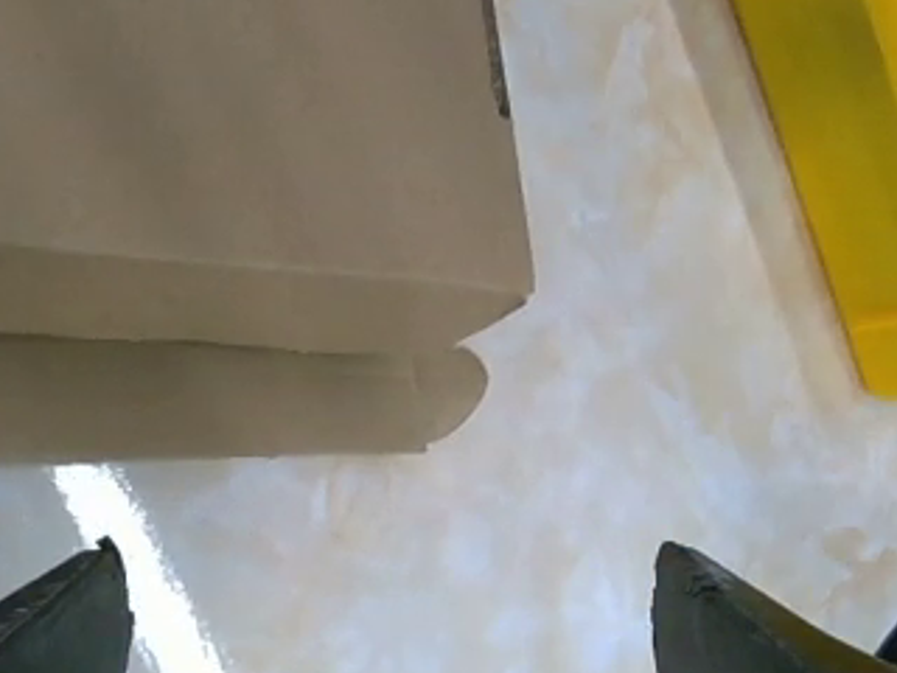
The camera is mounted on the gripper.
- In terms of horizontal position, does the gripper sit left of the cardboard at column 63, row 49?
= no
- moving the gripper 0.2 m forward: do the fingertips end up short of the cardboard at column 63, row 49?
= no
